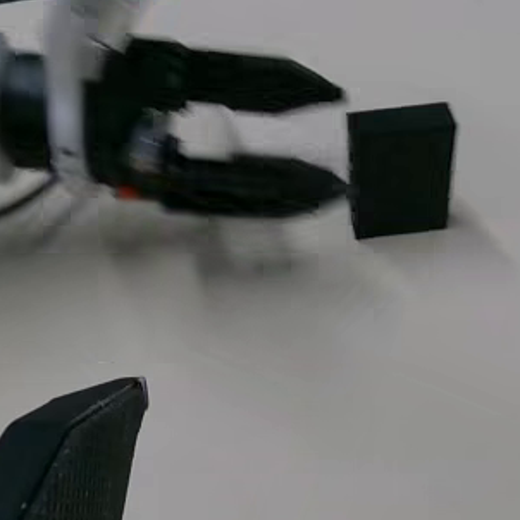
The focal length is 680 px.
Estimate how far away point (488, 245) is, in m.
0.282
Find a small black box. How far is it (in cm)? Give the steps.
Pixel: (400, 147)
Opposite edges: (401, 108), (404, 233)
Size in the image = sqrt((404 - 401)^2 + (233 - 108)^2) = 125 px
Physical size: about 5.2 cm
Depth = focal length * physical size / size in the image = 680 * 5.2 / 125 = 28.3 cm
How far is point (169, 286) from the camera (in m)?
0.278
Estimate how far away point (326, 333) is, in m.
0.253
